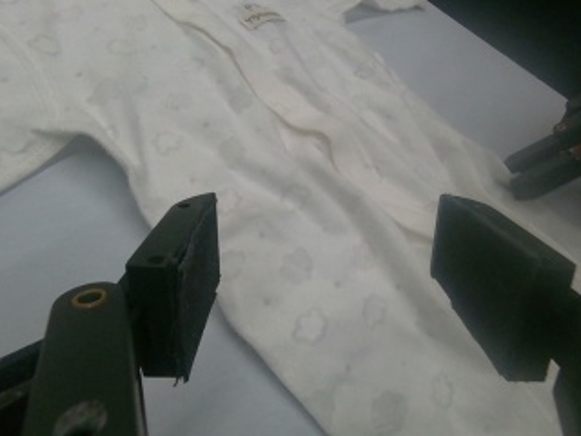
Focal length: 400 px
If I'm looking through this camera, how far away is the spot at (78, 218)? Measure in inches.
6.3 inches

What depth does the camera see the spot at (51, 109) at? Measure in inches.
7.1 inches

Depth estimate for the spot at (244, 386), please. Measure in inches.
5.7 inches

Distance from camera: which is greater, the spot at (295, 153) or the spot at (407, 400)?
the spot at (295, 153)

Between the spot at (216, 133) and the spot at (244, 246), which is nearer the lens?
the spot at (244, 246)

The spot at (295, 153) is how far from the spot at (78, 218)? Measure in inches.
4.4 inches

